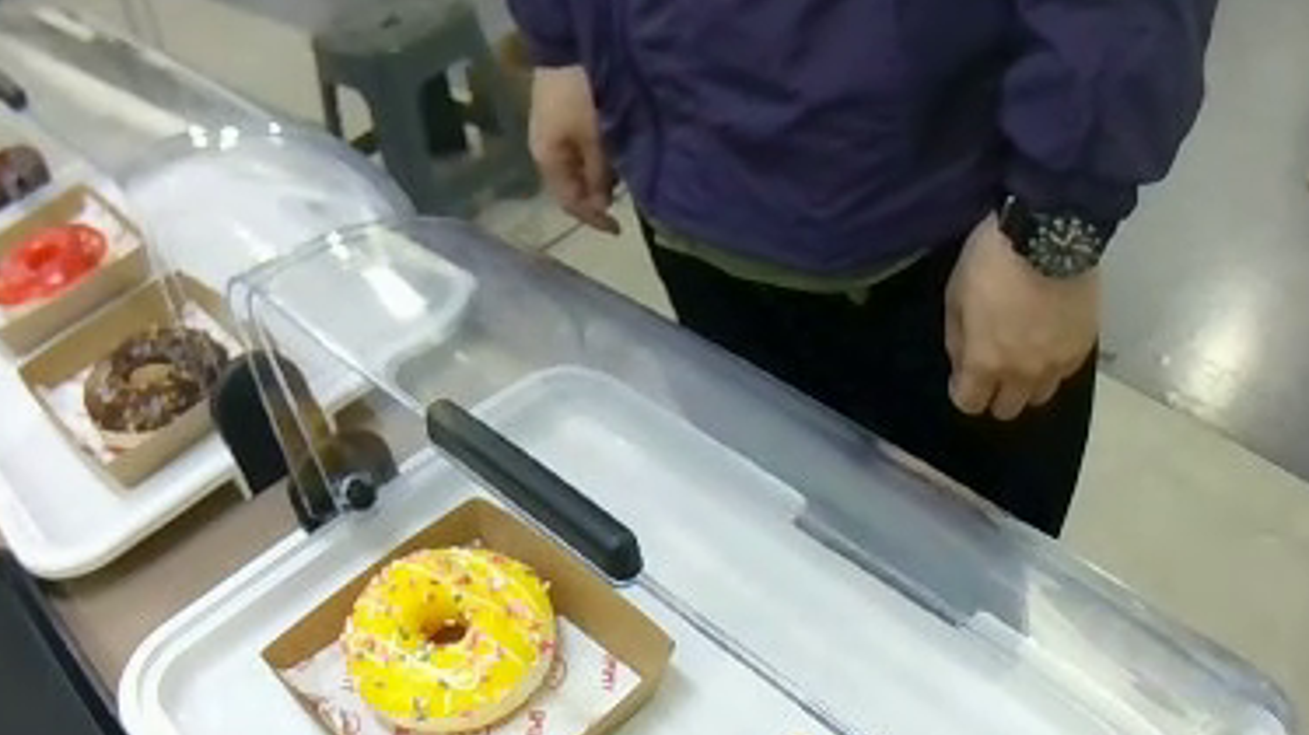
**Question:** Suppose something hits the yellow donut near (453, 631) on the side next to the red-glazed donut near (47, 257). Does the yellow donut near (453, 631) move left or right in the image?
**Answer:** Right

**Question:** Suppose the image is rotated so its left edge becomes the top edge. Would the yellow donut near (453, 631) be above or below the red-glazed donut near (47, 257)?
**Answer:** Below

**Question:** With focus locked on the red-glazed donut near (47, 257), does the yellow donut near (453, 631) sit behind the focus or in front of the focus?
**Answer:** In front of the focus

